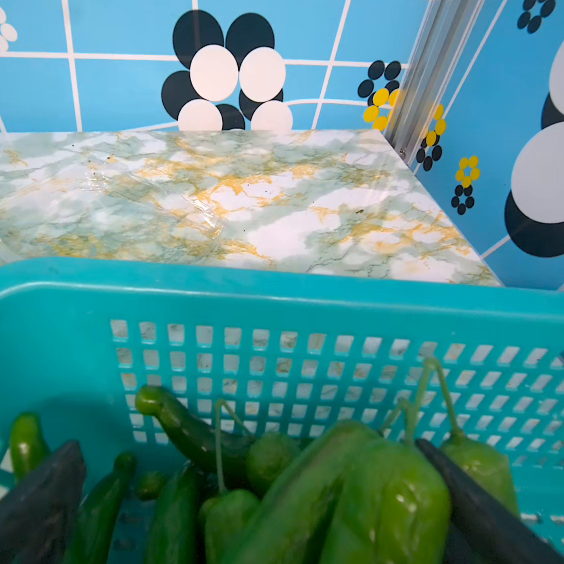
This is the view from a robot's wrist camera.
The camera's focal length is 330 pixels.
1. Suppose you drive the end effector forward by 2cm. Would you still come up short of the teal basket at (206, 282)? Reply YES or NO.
YES
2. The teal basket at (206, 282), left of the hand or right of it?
left
